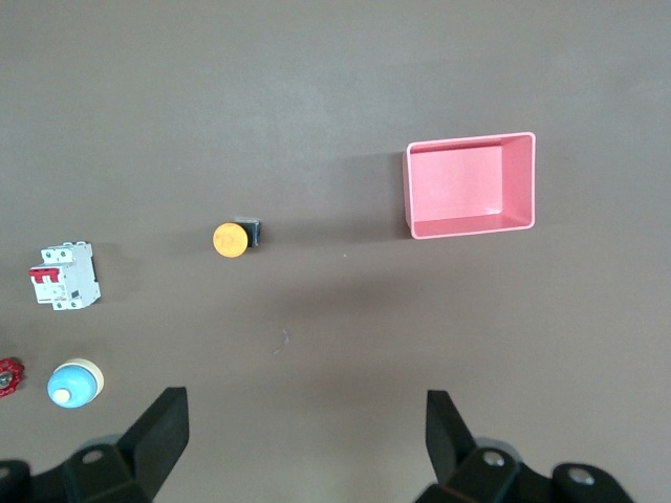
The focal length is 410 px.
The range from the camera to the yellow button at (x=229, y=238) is 0.449 metres.
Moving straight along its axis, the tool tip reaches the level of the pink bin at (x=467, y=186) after 0.375 metres.
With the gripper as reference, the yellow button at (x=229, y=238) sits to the left.
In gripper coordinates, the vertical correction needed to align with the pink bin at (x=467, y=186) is 0.104 metres up.
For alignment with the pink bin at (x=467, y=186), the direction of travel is right.
